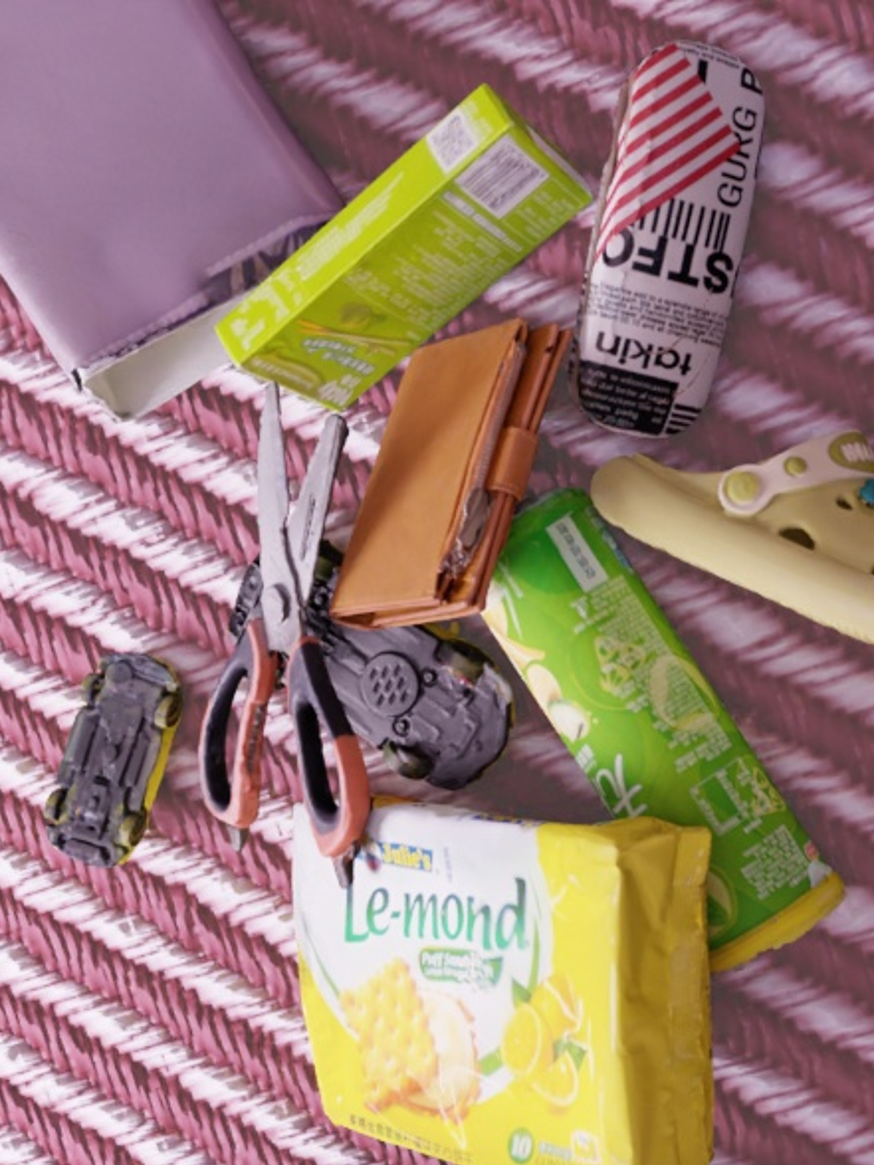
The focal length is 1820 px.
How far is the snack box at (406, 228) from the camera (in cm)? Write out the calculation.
Opposite edges: (258, 380), (542, 137)
Real size across the view ≈ 16.1 cm
Size in the image = √((542 − 258)² + (380 − 137)²) = 374 px
Depth = focal length × real size ÷ size in the image = 1820 × 16.1 ÷ 374 = 78.3 cm
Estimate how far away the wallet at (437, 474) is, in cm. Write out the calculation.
Opposite edges: (496, 324), (403, 625)
Real size across the view ≈ 13.4 cm
Size in the image = √((496 − 403)² + (625 − 324)²) = 315 px
Depth = focal length × real size ÷ size in the image = 1820 × 13.4 ÷ 315 = 77.4 cm
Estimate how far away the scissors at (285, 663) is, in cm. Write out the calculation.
Opposite edges: (323, 421), (349, 874)
Real size across the view ≈ 19.9 cm
Size in the image = √((349 − 323)² + (874 − 421)²) = 454 px
Depth = focal length × real size ÷ size in the image = 1820 × 19.9 ÷ 454 = 79.8 cm
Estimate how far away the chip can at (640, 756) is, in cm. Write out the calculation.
Opposite edges: (516, 518), (794, 942)
Real size across the view ≈ 22.1 cm
Size in the image = √((794 − 516)² + (942 − 518)²) = 507 px
Depth = focal length × real size ÷ size in the image = 1820 × 22.1 ÷ 507 = 79.3 cm
